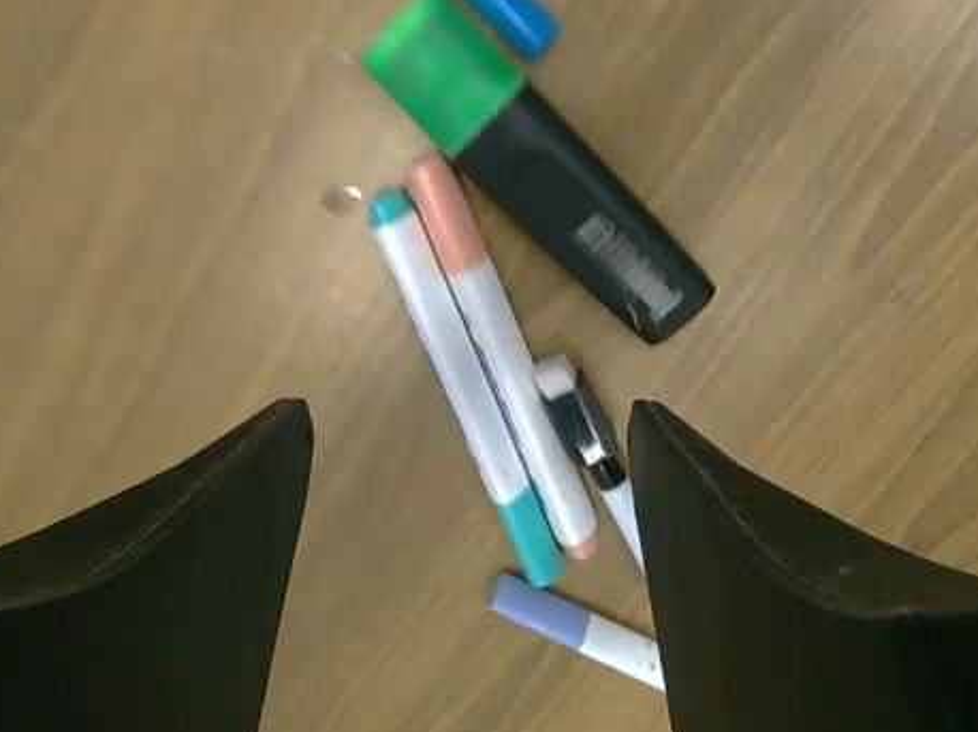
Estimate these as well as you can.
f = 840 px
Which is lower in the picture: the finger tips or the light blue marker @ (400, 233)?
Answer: The finger tips.
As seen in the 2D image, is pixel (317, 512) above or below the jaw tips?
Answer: Below.
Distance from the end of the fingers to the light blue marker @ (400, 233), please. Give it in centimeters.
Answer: 8 cm.
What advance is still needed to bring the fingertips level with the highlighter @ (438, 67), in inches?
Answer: 4 in.
